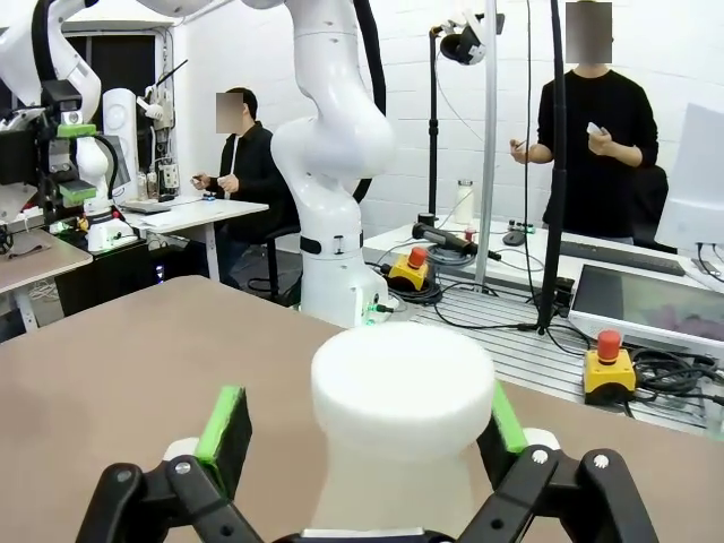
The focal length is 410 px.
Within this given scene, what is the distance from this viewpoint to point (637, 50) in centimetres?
179.5

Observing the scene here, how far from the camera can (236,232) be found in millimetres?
2203

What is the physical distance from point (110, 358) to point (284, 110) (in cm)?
327.4

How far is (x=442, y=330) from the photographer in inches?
5.02

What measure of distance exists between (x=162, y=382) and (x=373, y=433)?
36.6 cm

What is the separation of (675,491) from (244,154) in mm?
2505

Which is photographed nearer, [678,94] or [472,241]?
[472,241]

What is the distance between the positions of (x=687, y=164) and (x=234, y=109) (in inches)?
86.68

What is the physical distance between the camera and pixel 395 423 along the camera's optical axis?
0.090m

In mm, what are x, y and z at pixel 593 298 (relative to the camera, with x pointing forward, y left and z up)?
(755, -484, -40)

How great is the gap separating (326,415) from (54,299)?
3.677 meters

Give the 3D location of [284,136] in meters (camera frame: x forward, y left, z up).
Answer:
(0.673, 0.131, 0.247)

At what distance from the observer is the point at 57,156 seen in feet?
0.898

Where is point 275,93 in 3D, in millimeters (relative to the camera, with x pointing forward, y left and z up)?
(3294, 745, 1629)

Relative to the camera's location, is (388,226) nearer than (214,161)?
Yes

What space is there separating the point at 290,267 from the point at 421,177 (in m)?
1.309

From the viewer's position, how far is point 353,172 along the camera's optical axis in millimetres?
627

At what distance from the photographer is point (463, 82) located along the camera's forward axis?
240.6cm

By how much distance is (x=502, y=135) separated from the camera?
2.377 meters

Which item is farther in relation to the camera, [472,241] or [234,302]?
[472,241]

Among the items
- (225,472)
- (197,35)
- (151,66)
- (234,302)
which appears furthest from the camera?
(151,66)

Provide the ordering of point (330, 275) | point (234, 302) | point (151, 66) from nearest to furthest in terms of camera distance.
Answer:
1. point (234, 302)
2. point (330, 275)
3. point (151, 66)

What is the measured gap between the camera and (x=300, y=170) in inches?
26.66
